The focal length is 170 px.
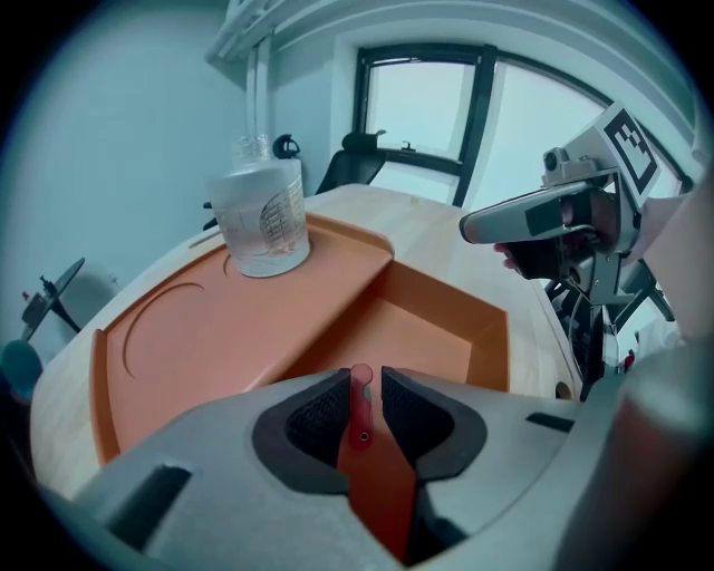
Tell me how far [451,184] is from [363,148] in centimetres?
65.0

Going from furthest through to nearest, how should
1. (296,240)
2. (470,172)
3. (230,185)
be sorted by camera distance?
(470,172) > (296,240) > (230,185)

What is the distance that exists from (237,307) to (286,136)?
136.8 cm

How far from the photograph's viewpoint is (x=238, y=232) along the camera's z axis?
0.292 ft

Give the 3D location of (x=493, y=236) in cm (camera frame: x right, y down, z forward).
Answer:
(9.0, -3.3, 9.6)

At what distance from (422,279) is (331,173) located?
3.897 feet

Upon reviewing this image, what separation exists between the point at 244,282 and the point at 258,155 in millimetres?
84

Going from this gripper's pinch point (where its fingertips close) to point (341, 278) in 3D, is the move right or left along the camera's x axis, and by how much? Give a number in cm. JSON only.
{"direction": "left", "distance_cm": 2.2}

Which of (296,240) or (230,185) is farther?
(296,240)

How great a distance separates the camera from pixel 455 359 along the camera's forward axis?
0.145 m

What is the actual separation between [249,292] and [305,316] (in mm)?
46

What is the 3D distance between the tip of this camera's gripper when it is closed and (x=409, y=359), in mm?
53

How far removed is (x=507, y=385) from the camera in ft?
0.262

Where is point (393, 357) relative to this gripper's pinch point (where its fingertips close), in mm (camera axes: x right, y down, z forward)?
(21, 12, 36)

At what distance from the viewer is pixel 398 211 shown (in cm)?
46.2

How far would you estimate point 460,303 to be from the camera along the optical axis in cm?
14.1

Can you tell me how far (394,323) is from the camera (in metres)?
0.170

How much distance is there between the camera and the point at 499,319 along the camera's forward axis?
125 millimetres

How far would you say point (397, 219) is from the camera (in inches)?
16.10

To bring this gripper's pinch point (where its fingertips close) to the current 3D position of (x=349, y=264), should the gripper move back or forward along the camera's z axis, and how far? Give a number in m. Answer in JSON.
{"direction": "forward", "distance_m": 0.021}

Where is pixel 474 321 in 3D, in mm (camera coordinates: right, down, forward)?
(108, 34, 142)

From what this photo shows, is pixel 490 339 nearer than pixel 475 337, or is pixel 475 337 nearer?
pixel 490 339

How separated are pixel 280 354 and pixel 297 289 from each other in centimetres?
4.5

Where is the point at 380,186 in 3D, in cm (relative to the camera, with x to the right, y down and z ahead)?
(16.6, -83.6, 129.8)

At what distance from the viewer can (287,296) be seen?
102 mm

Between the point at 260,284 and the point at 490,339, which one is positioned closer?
the point at 260,284

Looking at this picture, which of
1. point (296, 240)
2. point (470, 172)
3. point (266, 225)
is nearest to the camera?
point (266, 225)
